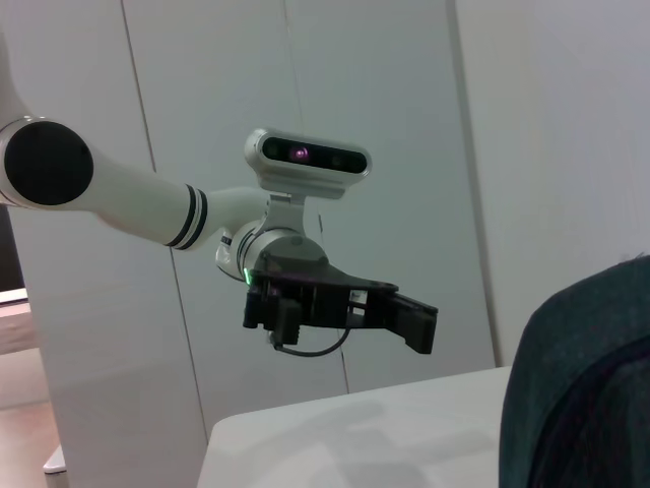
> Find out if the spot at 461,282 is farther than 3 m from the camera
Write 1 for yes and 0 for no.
0
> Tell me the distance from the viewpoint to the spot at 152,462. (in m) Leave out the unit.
1.54
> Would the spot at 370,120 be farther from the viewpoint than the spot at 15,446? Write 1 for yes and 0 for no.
0
